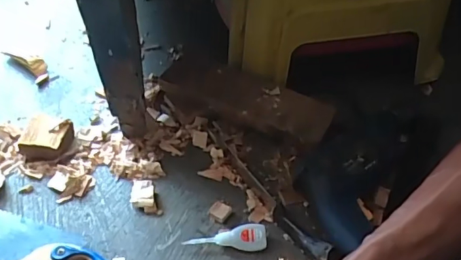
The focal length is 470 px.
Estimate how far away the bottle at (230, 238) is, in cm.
62.1
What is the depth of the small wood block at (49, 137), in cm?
72.0
